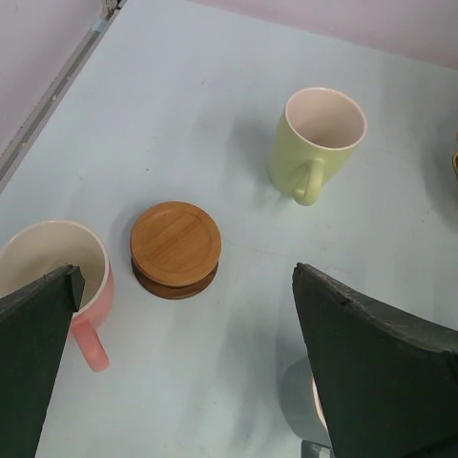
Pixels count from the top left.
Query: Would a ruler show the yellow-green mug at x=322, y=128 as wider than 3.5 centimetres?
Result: yes
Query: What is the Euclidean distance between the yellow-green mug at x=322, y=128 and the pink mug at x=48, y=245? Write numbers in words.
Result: thirty-one centimetres
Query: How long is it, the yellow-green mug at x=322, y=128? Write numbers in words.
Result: twelve centimetres
